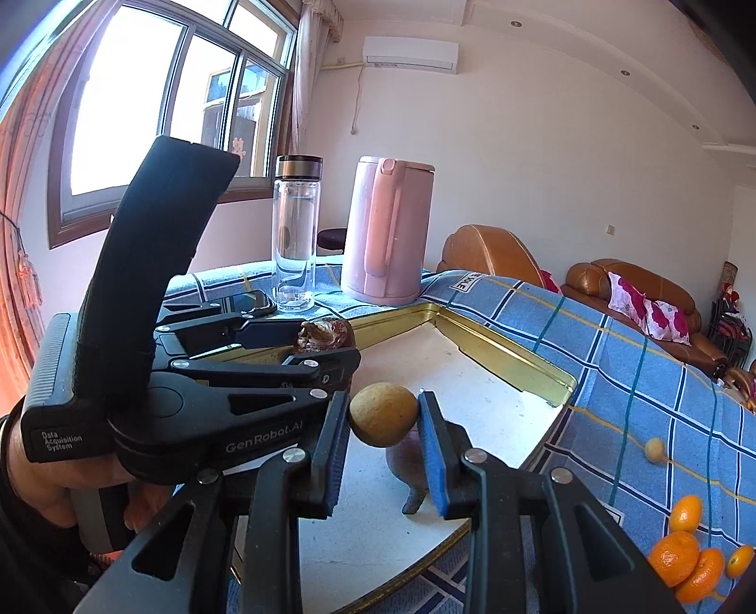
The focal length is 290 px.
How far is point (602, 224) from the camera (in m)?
2.028
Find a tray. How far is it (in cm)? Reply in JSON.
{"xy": [355, 557], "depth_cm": 11.8}
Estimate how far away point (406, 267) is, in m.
0.443
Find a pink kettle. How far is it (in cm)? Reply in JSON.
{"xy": [387, 231], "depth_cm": 35.7}
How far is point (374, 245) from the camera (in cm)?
36.3
